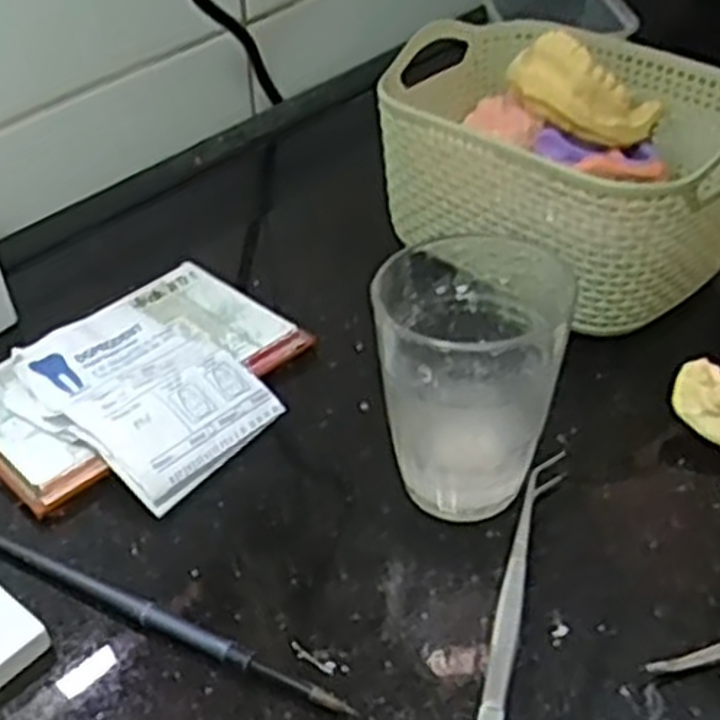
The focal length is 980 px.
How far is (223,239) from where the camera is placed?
0.699 metres

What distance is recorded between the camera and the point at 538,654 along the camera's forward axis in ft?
1.102

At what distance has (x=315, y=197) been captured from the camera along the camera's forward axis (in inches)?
29.30

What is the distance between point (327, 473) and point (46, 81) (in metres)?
0.382

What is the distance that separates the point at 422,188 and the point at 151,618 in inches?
10.00

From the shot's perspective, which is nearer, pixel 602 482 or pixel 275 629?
pixel 275 629

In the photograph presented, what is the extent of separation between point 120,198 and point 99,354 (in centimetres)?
22.7

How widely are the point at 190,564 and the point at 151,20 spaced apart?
395mm

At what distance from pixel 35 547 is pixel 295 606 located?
108 millimetres

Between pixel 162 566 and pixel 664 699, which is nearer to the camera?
pixel 664 699

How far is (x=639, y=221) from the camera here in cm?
41.7

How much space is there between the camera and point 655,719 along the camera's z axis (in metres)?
0.315

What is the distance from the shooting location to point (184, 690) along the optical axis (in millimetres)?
324

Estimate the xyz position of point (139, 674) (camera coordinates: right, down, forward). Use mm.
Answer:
(-78, 111, 331)

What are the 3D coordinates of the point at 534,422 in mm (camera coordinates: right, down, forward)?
(63, 24, 370)

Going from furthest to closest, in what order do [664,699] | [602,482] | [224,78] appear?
[224,78], [602,482], [664,699]

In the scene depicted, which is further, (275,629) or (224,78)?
(224,78)

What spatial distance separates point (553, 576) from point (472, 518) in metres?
0.041

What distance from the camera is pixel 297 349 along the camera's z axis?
459 millimetres

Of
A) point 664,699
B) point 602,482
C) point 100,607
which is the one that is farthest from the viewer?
point 602,482

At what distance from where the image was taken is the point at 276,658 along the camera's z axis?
1.097 ft

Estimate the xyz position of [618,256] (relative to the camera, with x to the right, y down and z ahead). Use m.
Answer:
(0.106, -0.041, 0.430)

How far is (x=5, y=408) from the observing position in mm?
420
